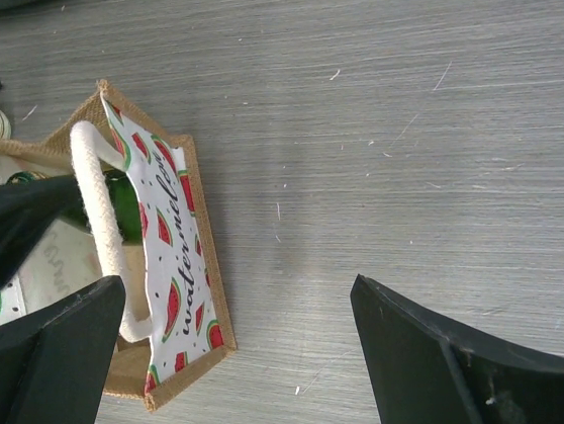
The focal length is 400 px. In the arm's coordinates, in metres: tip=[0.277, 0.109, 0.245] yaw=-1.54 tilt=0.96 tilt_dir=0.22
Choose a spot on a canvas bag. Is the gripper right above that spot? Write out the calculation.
Canvas bag: pixel (152, 369)
Where the gripper would land: (303, 270)
Error right in the image ≈ -0.079 m
Error up in the image ≈ -0.059 m
Image right, in the arm's axes = (cos(yaw), sin(yaw)) = (cos(-1.54), sin(-1.54)) = (0.031, -1.000)
Image up, in the arm's axes = (-sin(yaw), cos(yaw)) = (1.000, 0.031)
Move = error right × image right + error up × image up = -0.079 × (0.031, -1.000) + (-0.059) × (1.000, 0.031) = (-0.061, 0.077) m
Target = tip + move = (0.277, 0.109) + (-0.061, 0.077) = (0.216, 0.186) m
Length of the move = √((-0.061)² + 0.077²) = 0.098 m
Lined up (within 0.02 m)? 0.098 ≥ 0.02, so no
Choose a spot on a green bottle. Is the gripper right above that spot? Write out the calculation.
Green bottle: pixel (120, 188)
Where the gripper would land: (303, 270)
Error right in the image ≈ -0.121 m
Error up in the image ≈ 0.063 m
Image right, in the arm's axes = (cos(yaw), sin(yaw)) = (cos(-1.54), sin(-1.54)) = (0.031, -1.000)
Image up, in the arm's axes = (-sin(yaw), cos(yaw)) = (1.000, 0.031)
Move = error right × image right + error up × image up = -0.121 × (0.031, -1.000) + 0.063 × (1.000, 0.031) = (0.059, 0.123) m
Target = tip + move = (0.277, 0.109) + (0.059, 0.123) = (0.336, 0.232) m
Length of the move = √(0.059² + 0.123²) = 0.136 m
Lined up (within 0.02 m)? 0.136 ≥ 0.02, so no
